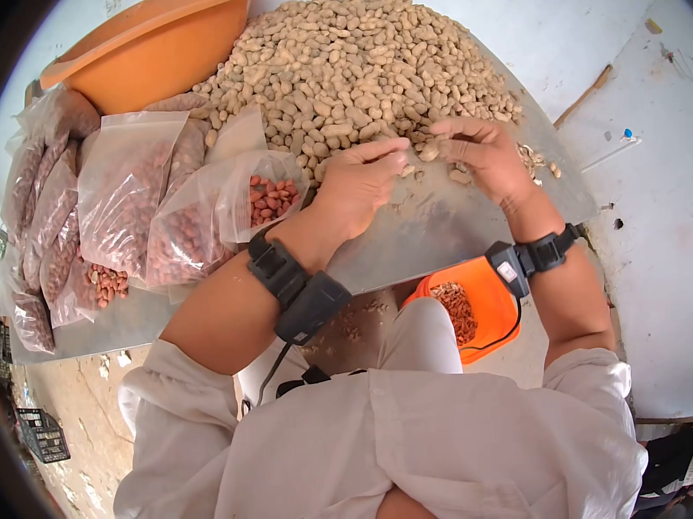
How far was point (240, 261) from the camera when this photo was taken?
22.9 centimetres

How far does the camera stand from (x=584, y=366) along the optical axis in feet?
0.555

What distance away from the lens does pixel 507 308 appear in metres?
0.837

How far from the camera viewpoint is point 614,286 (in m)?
1.160

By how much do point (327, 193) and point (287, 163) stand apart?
96mm

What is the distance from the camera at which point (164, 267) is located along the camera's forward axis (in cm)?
24.6

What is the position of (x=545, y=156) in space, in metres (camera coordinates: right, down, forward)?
(0.395, -0.211, 0.393)

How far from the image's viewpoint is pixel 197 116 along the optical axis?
311 millimetres

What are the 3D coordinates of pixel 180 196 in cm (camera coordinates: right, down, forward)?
(-17.1, -6.4, 22.7)

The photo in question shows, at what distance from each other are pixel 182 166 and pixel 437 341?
1.894ft

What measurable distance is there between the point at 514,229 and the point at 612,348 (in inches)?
7.78

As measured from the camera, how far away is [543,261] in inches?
8.85

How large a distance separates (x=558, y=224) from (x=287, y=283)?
284 mm

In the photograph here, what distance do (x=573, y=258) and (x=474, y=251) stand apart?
139mm

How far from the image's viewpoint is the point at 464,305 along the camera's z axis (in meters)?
0.990

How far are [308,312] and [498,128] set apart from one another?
0.862 ft

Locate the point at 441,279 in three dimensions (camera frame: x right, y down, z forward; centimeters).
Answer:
(37.3, 7.8, 100.3)

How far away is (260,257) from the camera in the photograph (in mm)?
223
